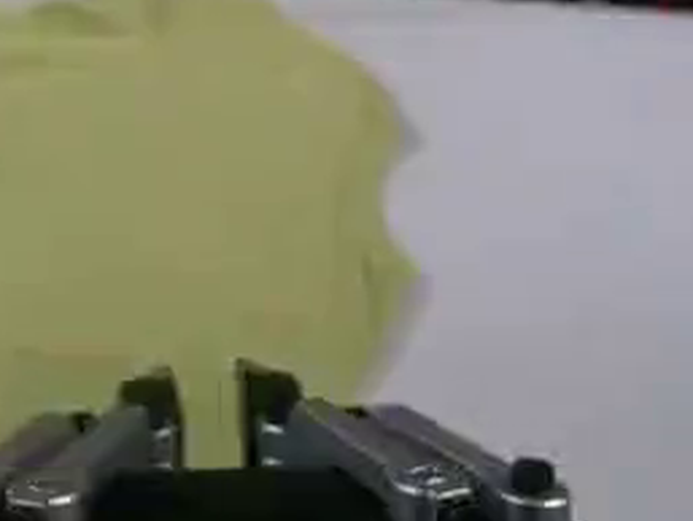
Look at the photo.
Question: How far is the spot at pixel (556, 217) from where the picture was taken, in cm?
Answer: 49.1 cm.

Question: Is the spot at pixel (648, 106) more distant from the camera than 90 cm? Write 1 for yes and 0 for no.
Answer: 0

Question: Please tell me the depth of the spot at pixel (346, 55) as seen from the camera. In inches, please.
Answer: 24.7 in.

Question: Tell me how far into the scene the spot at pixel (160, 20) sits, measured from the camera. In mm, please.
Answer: 637 mm.

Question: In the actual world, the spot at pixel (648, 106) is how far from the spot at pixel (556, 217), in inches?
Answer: 7.0 in.

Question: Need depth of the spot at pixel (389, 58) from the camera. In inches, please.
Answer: 25.1 in.

